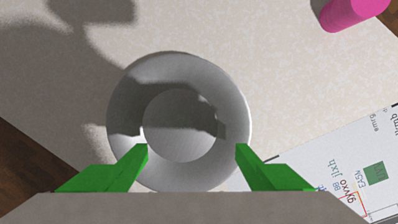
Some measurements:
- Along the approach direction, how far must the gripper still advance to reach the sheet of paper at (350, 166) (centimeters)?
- about 3.2 cm
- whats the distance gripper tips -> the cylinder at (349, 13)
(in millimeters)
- about 206 mm
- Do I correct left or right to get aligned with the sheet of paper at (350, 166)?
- right
